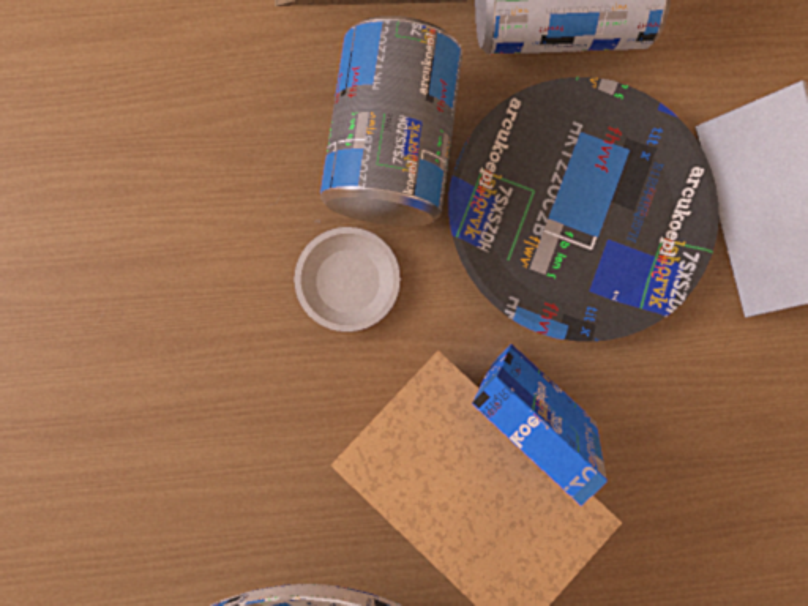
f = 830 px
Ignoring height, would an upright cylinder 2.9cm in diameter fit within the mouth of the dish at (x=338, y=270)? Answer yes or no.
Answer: Yes.
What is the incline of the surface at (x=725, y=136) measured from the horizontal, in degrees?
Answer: 51
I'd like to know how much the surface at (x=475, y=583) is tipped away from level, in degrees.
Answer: 0
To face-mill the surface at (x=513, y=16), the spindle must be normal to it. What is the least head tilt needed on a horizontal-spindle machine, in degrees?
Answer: 41
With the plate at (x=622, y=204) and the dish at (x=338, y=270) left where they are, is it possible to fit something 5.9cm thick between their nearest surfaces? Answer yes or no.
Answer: No.
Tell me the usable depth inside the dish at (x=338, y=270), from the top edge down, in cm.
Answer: 1.0
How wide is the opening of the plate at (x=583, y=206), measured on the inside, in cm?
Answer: 16.2
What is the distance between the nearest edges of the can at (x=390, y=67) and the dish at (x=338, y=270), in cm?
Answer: 0.6
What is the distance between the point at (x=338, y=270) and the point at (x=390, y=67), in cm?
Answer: 13.3
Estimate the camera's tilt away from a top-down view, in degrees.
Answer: 7
